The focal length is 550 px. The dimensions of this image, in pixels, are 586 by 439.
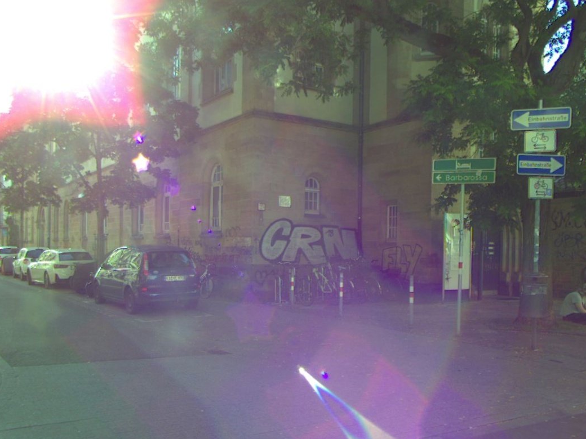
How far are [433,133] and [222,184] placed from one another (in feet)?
22.6

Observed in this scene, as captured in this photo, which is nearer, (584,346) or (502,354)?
(502,354)

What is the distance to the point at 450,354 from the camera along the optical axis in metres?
8.14

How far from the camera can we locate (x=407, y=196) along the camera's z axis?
16.5m

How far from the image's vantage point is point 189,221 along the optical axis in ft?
61.1

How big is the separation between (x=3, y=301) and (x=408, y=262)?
10.9m

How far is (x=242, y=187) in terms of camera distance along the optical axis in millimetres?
15991

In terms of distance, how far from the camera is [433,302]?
14802 millimetres

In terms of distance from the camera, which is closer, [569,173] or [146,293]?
[569,173]

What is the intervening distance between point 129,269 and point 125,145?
7.31 m

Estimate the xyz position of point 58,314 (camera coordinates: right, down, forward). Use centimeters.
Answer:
(-484, 188, 1087)

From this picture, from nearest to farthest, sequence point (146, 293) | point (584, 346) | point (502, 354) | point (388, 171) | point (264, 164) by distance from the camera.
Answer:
point (502, 354) → point (584, 346) → point (146, 293) → point (264, 164) → point (388, 171)

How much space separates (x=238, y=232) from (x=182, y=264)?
3353 mm

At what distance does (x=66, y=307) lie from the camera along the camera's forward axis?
1224 centimetres

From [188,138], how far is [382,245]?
24.1 feet

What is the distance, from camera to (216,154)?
1735 centimetres

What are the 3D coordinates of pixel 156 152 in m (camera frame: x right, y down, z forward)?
(-4.97, -2.34, 19.89)

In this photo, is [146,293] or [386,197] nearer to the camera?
[146,293]

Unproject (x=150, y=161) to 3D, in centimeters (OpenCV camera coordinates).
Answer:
(-508, -199, 1933)

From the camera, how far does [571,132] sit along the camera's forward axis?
9.24 meters

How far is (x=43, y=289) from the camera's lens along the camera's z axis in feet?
53.3

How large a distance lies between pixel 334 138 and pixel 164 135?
17.2 feet

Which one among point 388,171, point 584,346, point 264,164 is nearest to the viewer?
point 584,346
